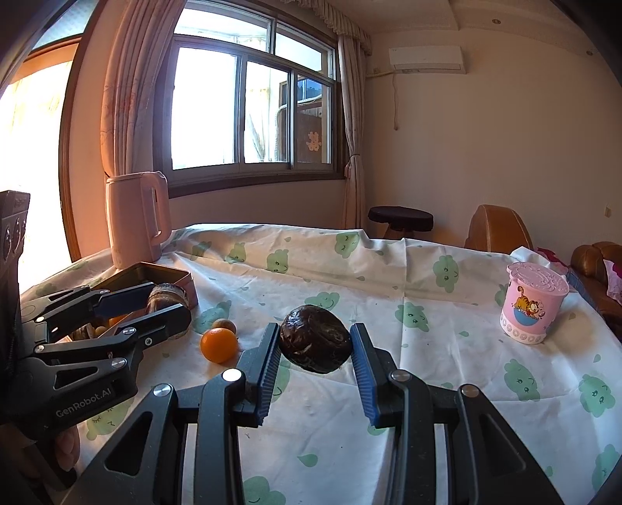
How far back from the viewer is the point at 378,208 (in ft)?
7.038

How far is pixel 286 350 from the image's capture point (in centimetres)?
10.5

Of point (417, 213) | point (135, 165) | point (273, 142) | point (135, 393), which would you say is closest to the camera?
point (135, 393)

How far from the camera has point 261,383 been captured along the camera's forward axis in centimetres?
7.6

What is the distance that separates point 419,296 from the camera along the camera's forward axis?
1.087 feet

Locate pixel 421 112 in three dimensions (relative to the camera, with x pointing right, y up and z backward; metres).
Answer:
(1.087, 1.561, -1.853)

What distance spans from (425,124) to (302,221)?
1599 mm

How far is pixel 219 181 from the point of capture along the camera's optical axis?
51.27 inches

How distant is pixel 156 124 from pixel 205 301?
1.174 meters

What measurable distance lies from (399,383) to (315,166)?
2197 millimetres

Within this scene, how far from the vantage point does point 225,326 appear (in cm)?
24.4

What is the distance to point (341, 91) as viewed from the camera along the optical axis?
1.919 metres

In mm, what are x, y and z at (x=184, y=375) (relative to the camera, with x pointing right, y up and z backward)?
(-126, -106, -192)

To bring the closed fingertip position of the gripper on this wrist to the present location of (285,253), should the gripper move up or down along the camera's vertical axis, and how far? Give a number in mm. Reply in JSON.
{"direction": "up", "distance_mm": 61}

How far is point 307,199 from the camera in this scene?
1.968m

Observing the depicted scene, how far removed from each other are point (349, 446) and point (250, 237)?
1.328 feet

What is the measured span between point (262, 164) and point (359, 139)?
1119 millimetres

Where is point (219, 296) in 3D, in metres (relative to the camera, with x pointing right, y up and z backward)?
(-0.138, -0.042, -0.327)

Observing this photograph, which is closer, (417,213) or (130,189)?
(130,189)

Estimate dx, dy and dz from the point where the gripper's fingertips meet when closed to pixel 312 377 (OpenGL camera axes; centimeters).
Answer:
(-0.2, -6.5, -7.5)

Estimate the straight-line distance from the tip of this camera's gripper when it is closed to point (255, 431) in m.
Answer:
0.102

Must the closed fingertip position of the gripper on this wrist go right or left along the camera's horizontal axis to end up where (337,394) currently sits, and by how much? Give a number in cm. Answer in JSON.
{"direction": "right", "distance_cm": 2.0}

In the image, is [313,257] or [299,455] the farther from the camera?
[313,257]

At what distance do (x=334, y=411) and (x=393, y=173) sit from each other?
252.0cm

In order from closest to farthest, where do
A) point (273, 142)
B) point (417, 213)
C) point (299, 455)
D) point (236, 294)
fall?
1. point (299, 455)
2. point (236, 294)
3. point (273, 142)
4. point (417, 213)

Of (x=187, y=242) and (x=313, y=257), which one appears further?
(x=187, y=242)

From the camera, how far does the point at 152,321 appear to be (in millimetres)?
115
